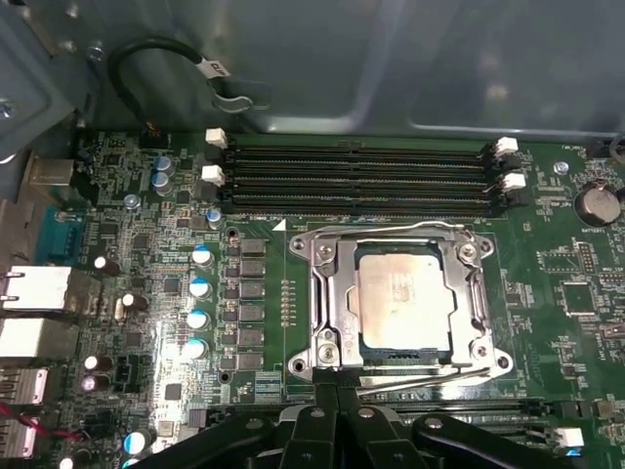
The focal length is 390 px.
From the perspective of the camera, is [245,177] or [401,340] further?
[245,177]

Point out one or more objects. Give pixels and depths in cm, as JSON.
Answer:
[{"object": "motherboard socket", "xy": [327, 323], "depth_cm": 17.5}]

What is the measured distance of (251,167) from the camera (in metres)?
0.199

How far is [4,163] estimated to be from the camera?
152 millimetres

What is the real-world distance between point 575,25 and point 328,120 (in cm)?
11.2

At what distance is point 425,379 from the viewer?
17.3cm

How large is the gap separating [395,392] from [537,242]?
0.357 feet

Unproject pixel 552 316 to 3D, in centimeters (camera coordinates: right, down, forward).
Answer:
(11.9, 3.8, 18.9)

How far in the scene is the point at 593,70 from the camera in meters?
0.172

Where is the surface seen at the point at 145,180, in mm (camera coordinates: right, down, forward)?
(-85, -30, 197)

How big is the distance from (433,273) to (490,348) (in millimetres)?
43

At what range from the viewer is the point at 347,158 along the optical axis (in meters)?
0.204

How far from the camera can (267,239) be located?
19.1 cm

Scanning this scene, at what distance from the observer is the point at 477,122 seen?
0.208 metres

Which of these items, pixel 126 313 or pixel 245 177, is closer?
pixel 126 313

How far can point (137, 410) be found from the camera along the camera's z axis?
163mm

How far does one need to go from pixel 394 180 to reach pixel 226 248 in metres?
0.094

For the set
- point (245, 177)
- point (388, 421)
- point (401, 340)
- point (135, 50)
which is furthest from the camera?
point (245, 177)
